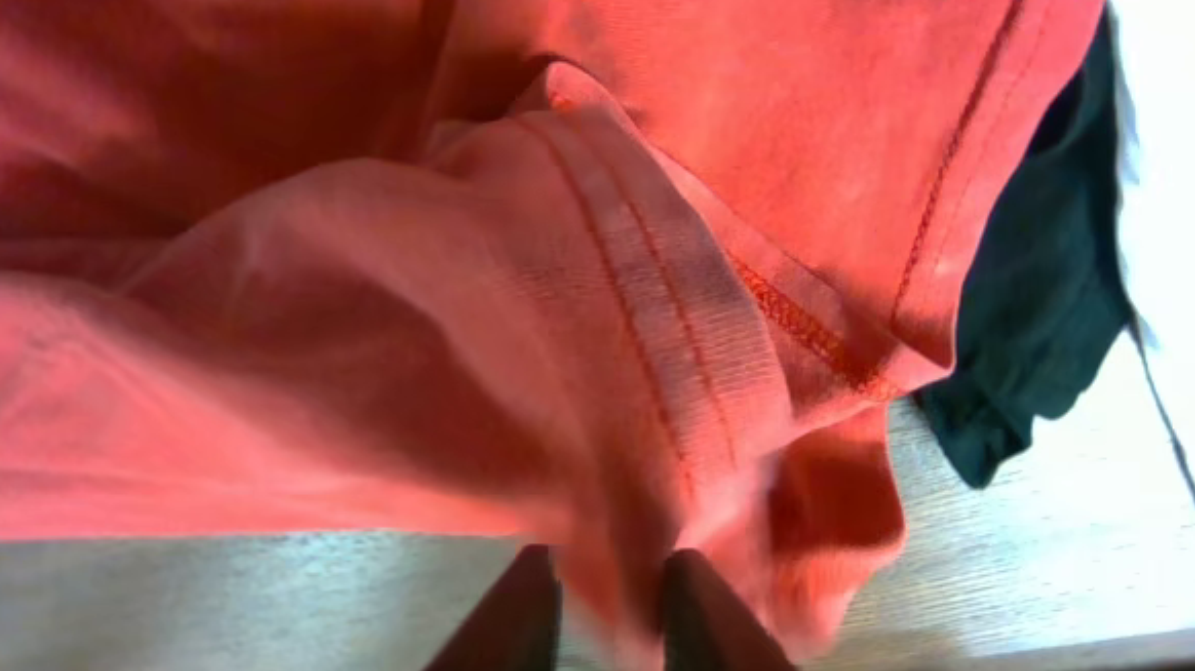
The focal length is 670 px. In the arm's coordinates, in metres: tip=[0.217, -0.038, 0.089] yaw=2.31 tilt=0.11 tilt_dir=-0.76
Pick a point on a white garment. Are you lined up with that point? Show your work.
White garment: pixel (1191, 13)
Where the gripper would land: (650, 317)
Offset right in the picture ≈ 0.096 m
Offset up in the picture ≈ 0.074 m
Picture right, in the arm's axes = (cos(yaw), sin(yaw)) = (cos(2.31), sin(2.31)) = (-0.674, 0.739)
Picture up, in the arm's axes = (-sin(yaw), cos(yaw)) = (-0.739, -0.674)
Move = offset right · picture right + offset up · picture up = 0.096 · (-0.674, 0.739) + 0.074 · (-0.739, -0.674) = (-0.119, 0.021) m
Goal = tip + move = (0.217, -0.038) + (-0.119, 0.021) = (0.098, -0.017) m
Distance to move = √((-0.119)² + 0.021²) = 0.121 m
Lined up (within 0.02 m)? 0.121 ≥ 0.02, so no
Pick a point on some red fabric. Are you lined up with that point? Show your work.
Red fabric: pixel (610, 329)
Where the gripper would land: (650, 317)
Offset right in the picture ≈ -0.003 m
Offset up in the picture ≈ 0.028 m
Picture right, in the arm's axes = (cos(yaw), sin(yaw)) = (cos(2.31), sin(2.31)) = (-0.674, 0.739)
Picture up, in the arm's axes = (-sin(yaw), cos(yaw)) = (-0.739, -0.674)
Move = offset right · picture right + offset up · picture up = -0.003 · (-0.674, 0.739) + 0.028 · (-0.739, -0.674) = (-0.019, -0.021) m
Goal = tip + move = (0.217, -0.038) + (-0.019, -0.021) = (0.198, -0.059) m
Distance to move = √((-0.019)² + (-0.021)²) = 0.028 m
Lined up (within 0.02 m)? 0.028 ≥ 0.02, so no
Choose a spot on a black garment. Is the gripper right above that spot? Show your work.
Black garment: pixel (1046, 306)
Where the gripper would land: (650, 317)
Offset right in the picture ≈ 0.095 m
Offset up in the picture ≈ 0.011 m
Picture right, in the arm's axes = (cos(yaw), sin(yaw)) = (cos(2.31), sin(2.31)) = (-0.674, 0.739)
Picture up, in the arm's axes = (-sin(yaw), cos(yaw)) = (-0.739, -0.674)
Move = offset right · picture right + offset up · picture up = 0.095 · (-0.674, 0.739) + 0.011 · (-0.739, -0.674) = (-0.072, 0.063) m
Goal = tip + move = (0.217, -0.038) + (-0.072, 0.063) = (0.145, 0.025) m
Distance to move = √((-0.072)² + 0.063²) = 0.096 m
Lined up (within 0.02 m)? 0.096 ≥ 0.02, so no
